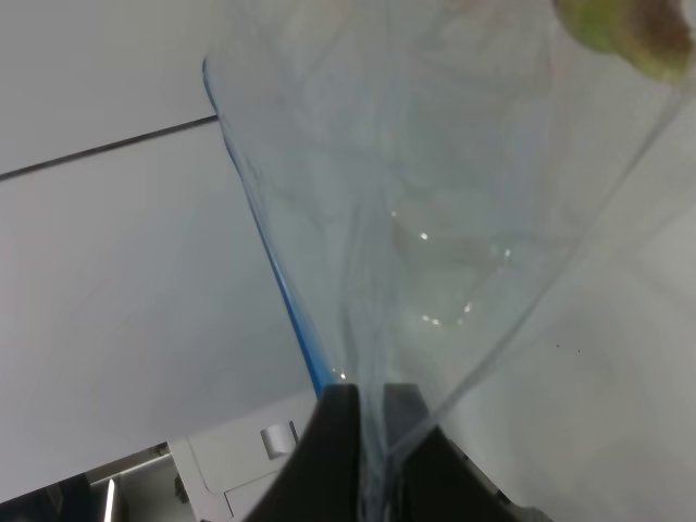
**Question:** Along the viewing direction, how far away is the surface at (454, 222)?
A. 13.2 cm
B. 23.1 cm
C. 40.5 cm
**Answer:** C

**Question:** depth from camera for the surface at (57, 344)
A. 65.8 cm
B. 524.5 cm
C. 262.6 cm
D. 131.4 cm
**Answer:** A

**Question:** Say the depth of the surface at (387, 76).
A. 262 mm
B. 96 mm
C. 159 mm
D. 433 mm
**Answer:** D

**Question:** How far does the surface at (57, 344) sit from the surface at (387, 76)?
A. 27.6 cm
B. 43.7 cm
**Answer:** B

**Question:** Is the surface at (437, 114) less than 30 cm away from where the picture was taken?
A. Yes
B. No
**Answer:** B

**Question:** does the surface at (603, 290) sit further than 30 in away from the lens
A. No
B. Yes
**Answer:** A

